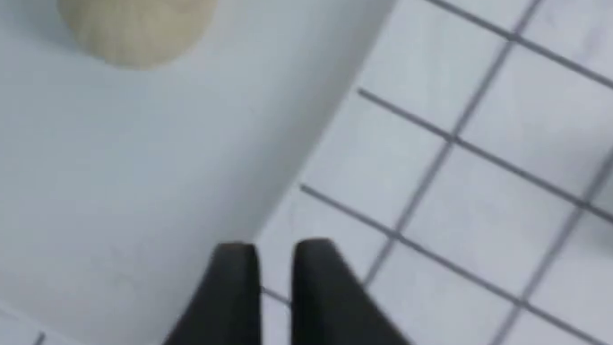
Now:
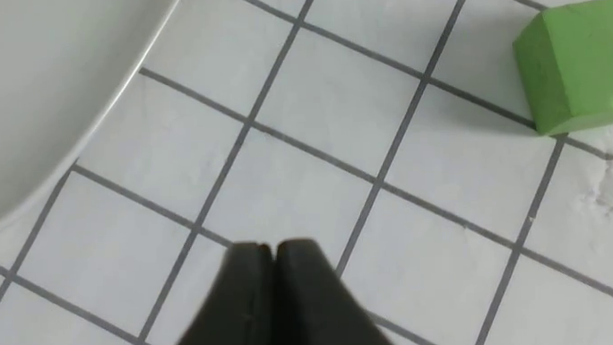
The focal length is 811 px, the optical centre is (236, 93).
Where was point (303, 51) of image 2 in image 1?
[455, 169]
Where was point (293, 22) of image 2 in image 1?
[446, 138]
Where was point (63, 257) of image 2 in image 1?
out of view
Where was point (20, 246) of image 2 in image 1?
hidden
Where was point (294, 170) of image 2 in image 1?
[440, 288]
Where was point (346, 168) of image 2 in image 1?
[489, 288]
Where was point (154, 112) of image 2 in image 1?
[300, 221]
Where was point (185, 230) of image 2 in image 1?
hidden
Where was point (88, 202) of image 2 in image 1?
hidden
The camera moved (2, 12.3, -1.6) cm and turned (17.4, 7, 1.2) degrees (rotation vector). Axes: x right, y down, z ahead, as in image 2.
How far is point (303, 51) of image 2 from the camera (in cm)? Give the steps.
Match in image 1: (455, 169)
Lens distortion: small
Without the rotation = (455, 169) rotated by (-17.4, -7, -1.2) degrees = (368, 424)
Shift in y = 424 - 51 = 373 px
Pixels from centre = 424 - 93 = 331 px
Depth = (focal length * move down - pixels from centre * move ahead) / shift = (811 * 12.3 - 331 * (-1.6)) / 373 = (9975.3 - (-529.6)) / 373 = 10504.9 / 373 = 28.2 cm
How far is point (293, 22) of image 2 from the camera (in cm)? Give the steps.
Match in image 1: (446, 138)
Lens distortion: small
Without the rotation = (446, 138) rotated by (-17.4, -7, -1.2) degrees = (356, 390)
Shift in y = 390 - 22 = 368 px
Pixels from centre = 390 - 93 = 297 px
Depth = (focal length * move down - pixels from centre * move ahead) / shift = (811 * 12.3 - 297 * (-1.6)) / 368 = (9975.3 - (-475.2)) / 368 = 10450.5 / 368 = 28.4 cm
